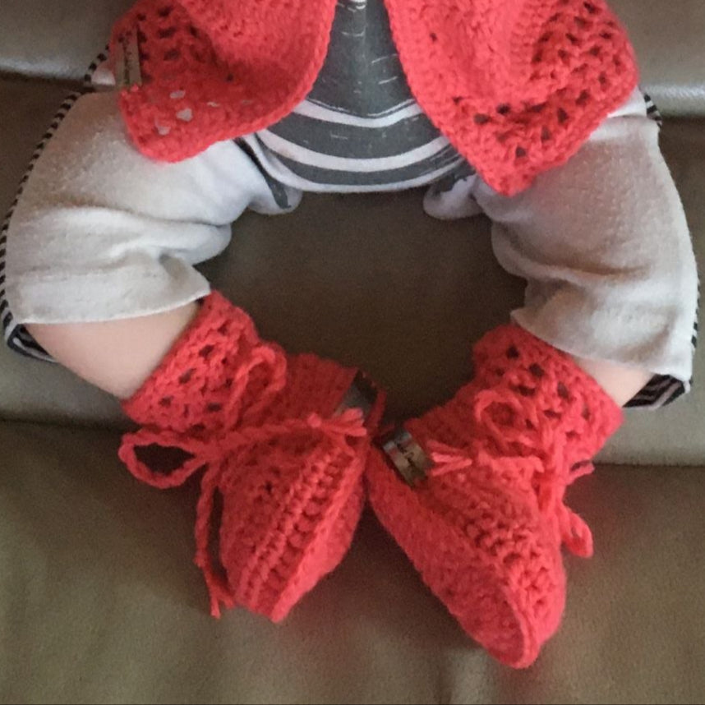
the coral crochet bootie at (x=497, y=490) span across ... 0.068 m
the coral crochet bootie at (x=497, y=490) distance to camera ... 0.446 m
